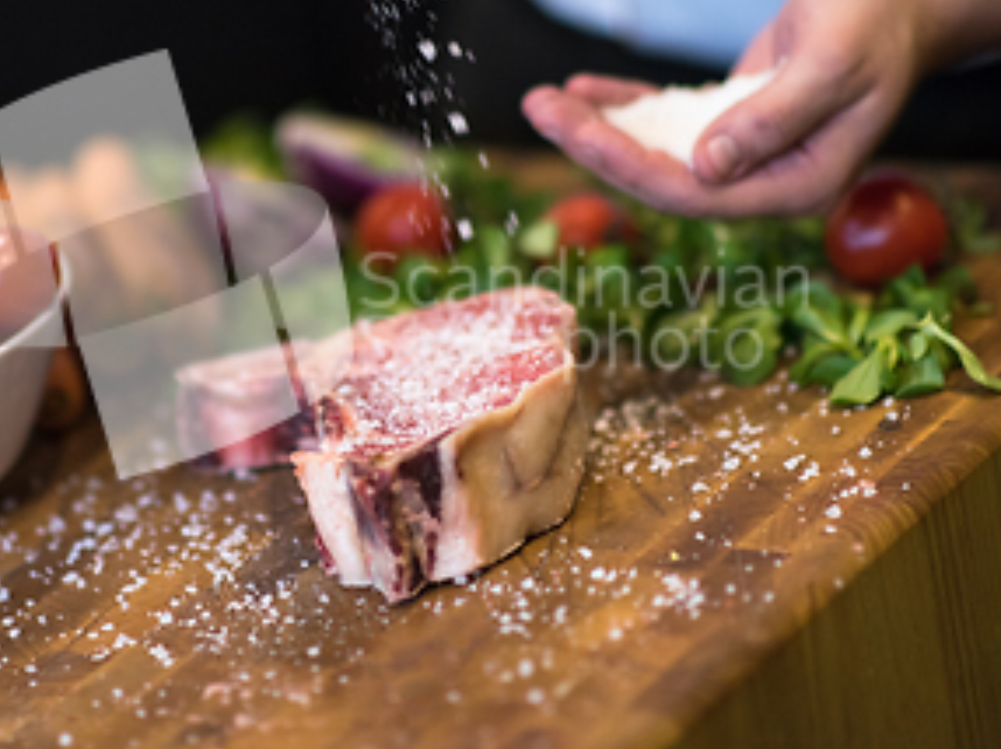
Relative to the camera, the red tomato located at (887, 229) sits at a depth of 33.3 inches.
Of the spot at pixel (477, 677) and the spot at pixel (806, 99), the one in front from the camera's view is the spot at pixel (477, 677).
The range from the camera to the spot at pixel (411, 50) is 30.9 inches.
